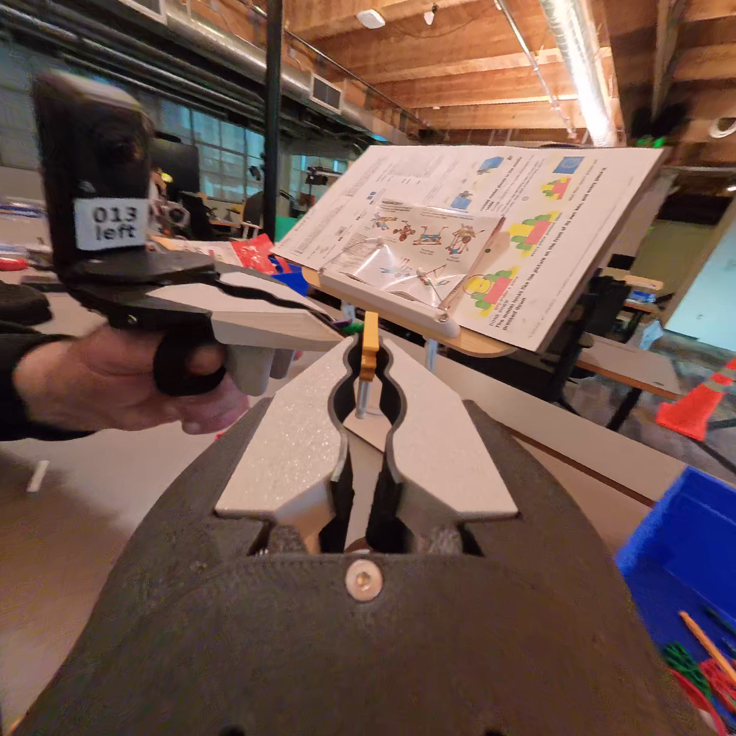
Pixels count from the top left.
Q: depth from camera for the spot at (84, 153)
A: Estimated at 5.8 inches.
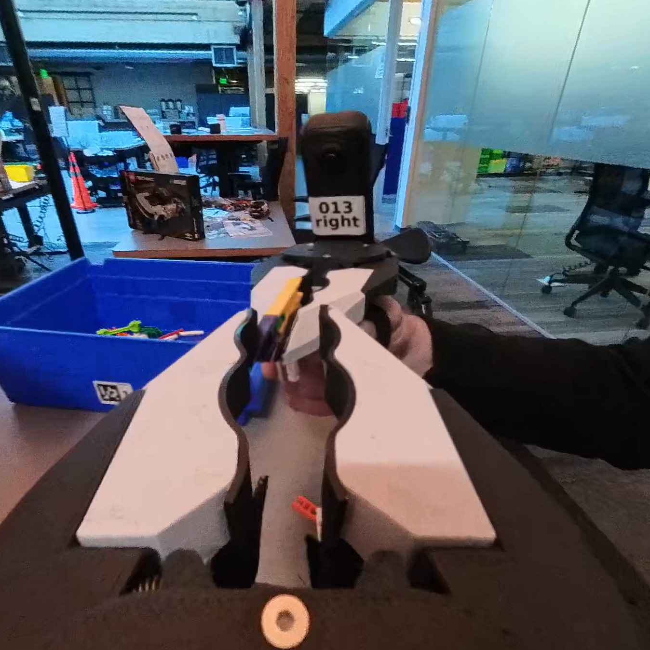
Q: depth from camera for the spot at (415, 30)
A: Estimated at 179.9 inches.
